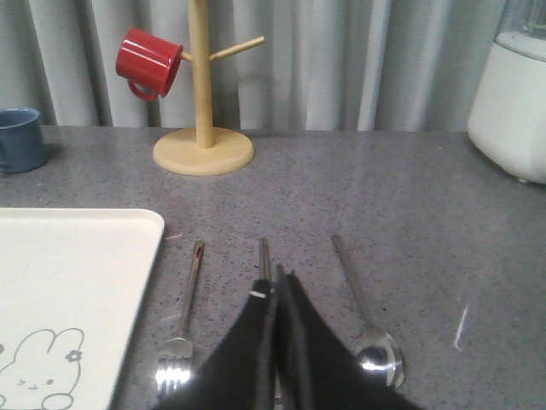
Given the silver fork @ (173,373) and the tray @ (77,265), the object more distant from the gripper's fingertips is the tray.
The silver fork @ (173,373), compared to the spoon @ (380,359), appears on the left side in the image.
Considering only the image's vertical axis, the way the tray @ (77,265) lies from the spoon @ (380,359) is up.
